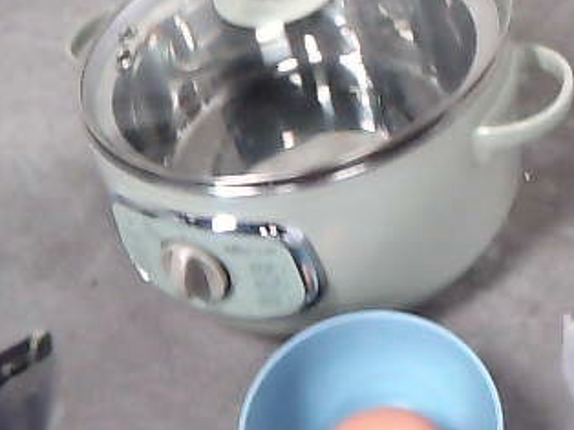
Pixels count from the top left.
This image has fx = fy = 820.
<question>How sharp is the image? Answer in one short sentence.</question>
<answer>The image is somewhat blurry and soft.</answer>
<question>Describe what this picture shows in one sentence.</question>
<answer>A pale green electric pot with a clear lid and a control dial sits on a grey surface, with a blue bowl holding a rounded orange-pink object in front of it.</answer>
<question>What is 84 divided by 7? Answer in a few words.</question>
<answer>It is 12.</answer>
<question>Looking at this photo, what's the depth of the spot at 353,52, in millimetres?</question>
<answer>532 mm.</answer>
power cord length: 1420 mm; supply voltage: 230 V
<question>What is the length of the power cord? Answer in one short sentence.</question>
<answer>The power cord is 1420 mm long.</answer>
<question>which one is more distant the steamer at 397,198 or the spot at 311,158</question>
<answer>The spot at 311,158.</answer>
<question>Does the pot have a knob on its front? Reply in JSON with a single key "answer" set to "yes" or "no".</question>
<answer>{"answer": "yes"}</answer>
